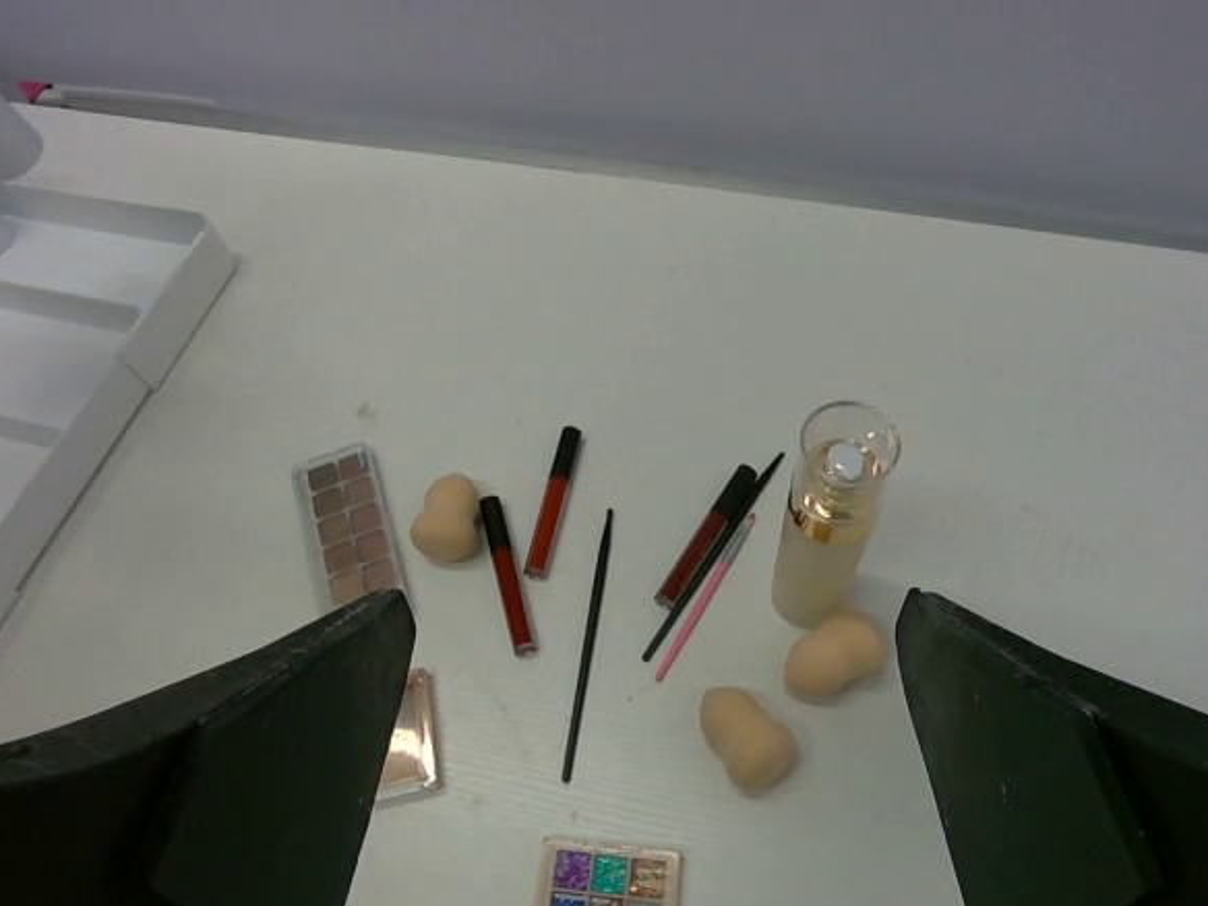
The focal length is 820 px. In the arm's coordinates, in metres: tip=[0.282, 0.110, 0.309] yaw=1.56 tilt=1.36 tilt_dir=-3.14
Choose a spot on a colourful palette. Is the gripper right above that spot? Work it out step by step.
Colourful palette: pixel (607, 904)
Where the gripper would land: (689, 825)
Gap right in the picture ≈ -0.042 m
Gap up in the picture ≈ -0.037 m
Picture right, in the arm's axes = (cos(yaw), sin(yaw)) = (cos(1.56), sin(1.56)) = (0.011, 1.000)
Picture up, in the arm's axes = (-sin(yaw), cos(yaw)) = (-1.000, 0.011)
Move = gap right * picture right + gap up * picture up = -0.042 * (0.011, 1.000) + (-0.037) * (-1.000, 0.011) = (0.037, -0.042) m
Goal = tip + move = (0.282, 0.110) + (0.037, -0.042) = (0.319, 0.068) m
Distance to move = sqrt(0.037^2 + (-0.042)^2) = 0.056 m
Lined up (within 0.02 m)? 0.056 >= 0.02, so no
